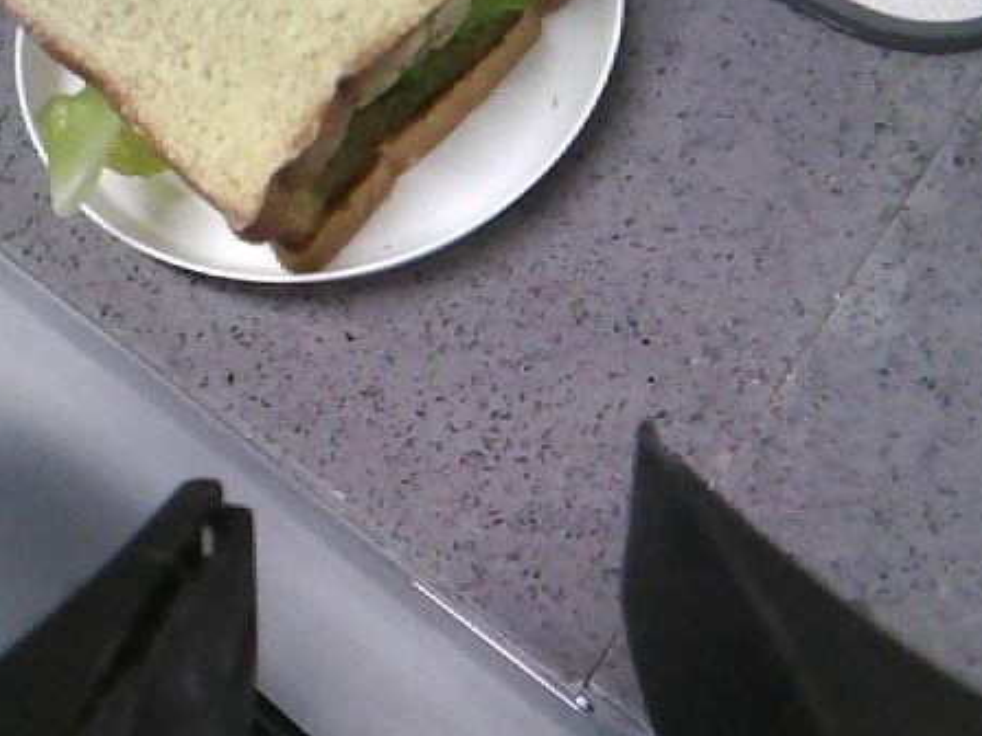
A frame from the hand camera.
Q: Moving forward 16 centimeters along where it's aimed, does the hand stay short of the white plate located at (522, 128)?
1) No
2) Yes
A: 2)
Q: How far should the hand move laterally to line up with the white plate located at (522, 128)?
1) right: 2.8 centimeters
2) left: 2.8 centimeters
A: 1)
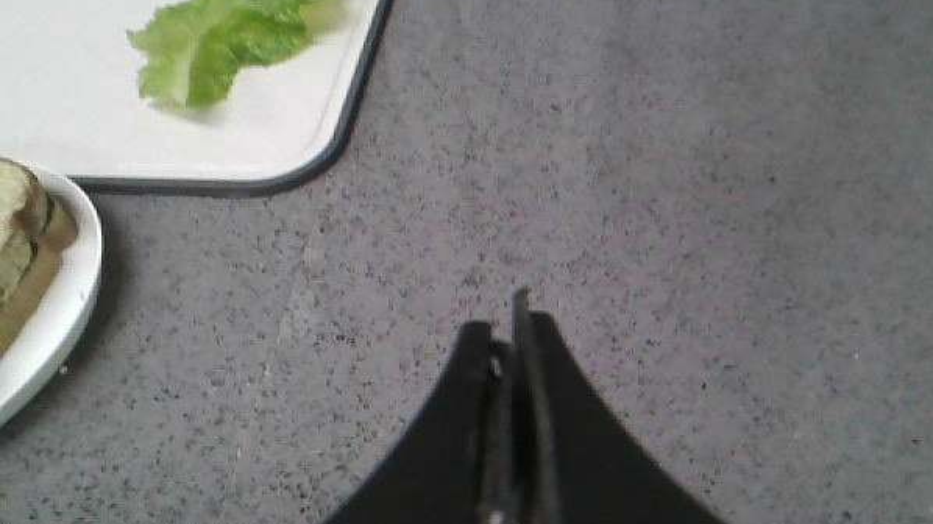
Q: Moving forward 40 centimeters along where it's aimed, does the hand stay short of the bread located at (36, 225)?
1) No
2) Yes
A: 1)
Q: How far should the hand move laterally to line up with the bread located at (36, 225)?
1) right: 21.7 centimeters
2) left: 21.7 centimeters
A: 2)
